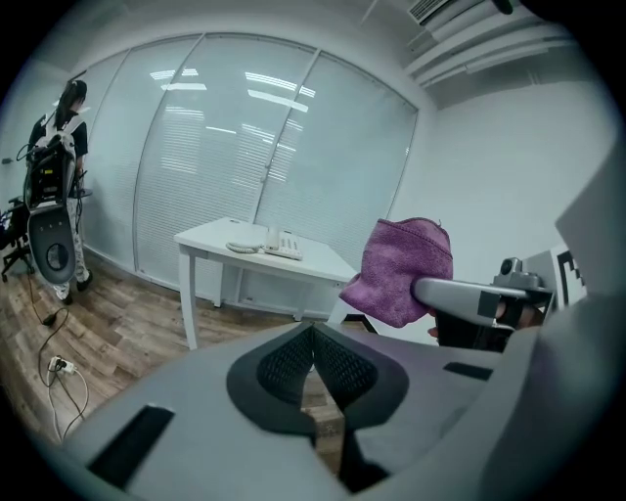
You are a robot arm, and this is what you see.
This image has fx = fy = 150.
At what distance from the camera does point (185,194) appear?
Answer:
The depth is 0.825m.
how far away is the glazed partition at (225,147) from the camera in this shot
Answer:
Around 0.796m.
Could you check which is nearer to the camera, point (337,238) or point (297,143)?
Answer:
point (297,143)
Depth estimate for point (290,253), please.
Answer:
0.562m from the camera.
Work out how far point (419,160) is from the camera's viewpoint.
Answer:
Point (419,160) sits about 0.967m away.
